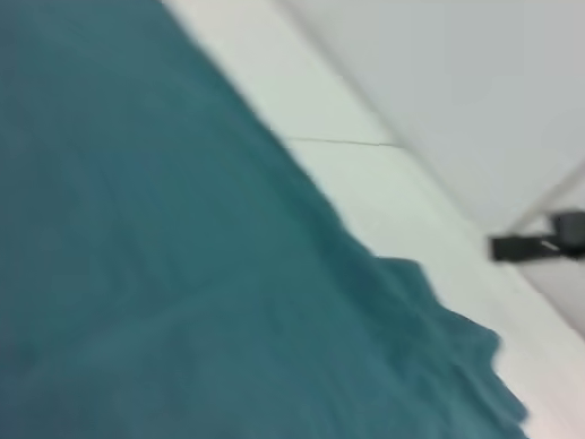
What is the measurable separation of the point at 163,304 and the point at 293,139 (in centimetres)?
32.3

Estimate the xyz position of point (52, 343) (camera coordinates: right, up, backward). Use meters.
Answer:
(-0.108, -0.056, -0.315)

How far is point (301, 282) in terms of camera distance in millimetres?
482

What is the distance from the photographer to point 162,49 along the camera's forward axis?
60.9 cm

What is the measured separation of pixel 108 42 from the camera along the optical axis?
0.552 metres

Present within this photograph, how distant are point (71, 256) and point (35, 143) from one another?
8.8 cm

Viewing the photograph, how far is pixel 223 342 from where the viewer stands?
1.270 ft

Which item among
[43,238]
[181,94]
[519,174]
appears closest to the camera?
[43,238]

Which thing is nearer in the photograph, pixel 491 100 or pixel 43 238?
pixel 43 238

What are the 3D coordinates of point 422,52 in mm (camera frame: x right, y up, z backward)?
(161, 207, -849)

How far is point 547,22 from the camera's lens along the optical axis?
75.7cm

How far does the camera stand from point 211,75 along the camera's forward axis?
24.83 inches

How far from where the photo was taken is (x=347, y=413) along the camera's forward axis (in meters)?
0.411

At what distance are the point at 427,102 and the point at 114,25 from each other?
0.419m

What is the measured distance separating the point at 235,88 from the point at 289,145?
2.87 inches

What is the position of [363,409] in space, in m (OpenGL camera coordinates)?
(0.043, -0.115, -0.423)

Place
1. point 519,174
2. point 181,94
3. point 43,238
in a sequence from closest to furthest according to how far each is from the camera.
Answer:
point 43,238, point 181,94, point 519,174

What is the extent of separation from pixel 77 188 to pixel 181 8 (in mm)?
377

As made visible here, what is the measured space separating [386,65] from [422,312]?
0.438 m

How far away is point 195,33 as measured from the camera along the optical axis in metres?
0.695

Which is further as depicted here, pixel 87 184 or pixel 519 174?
pixel 519 174

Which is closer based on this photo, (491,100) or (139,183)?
(139,183)

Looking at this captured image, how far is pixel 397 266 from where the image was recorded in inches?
23.09
